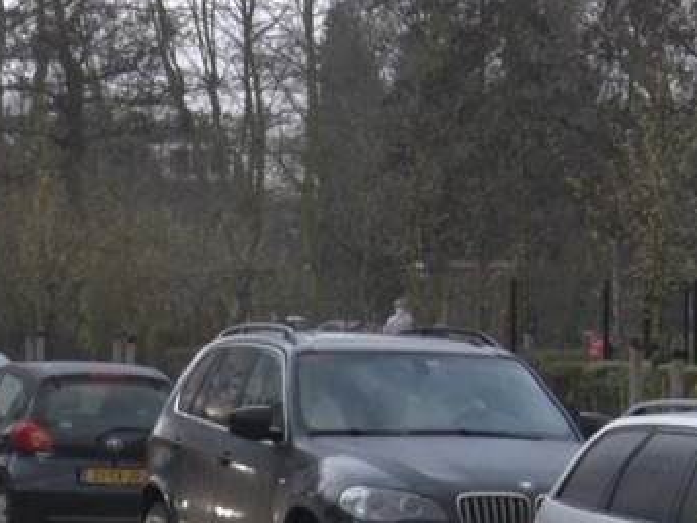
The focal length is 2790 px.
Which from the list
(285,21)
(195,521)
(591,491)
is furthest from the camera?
(285,21)

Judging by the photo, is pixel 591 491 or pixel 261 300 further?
pixel 261 300

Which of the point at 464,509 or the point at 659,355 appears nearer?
the point at 464,509

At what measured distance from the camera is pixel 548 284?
48965 millimetres

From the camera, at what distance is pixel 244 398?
1672cm

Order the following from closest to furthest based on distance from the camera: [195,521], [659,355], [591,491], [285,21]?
[591,491] < [195,521] < [659,355] < [285,21]

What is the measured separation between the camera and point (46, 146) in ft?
147

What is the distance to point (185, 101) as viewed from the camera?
4909cm

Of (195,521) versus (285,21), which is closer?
(195,521)

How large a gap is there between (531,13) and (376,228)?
9.94 meters

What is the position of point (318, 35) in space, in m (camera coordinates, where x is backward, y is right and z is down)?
(-52.09, -0.56, -4.19)

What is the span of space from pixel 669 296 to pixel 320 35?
54.5 feet

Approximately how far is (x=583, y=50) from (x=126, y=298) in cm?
1293

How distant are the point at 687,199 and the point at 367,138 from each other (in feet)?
32.4

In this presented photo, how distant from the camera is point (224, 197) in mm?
50080

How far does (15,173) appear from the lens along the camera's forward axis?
44066mm

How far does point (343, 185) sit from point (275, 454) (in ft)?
101

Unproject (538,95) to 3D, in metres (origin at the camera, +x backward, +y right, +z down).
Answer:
(-49.45, 3.30, -2.90)

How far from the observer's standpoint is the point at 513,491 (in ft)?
49.5

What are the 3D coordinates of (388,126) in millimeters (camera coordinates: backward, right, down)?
(-46753, 656, -2249)

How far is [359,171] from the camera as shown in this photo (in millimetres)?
45772

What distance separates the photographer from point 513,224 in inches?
1881

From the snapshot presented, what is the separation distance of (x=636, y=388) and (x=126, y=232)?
15.4m
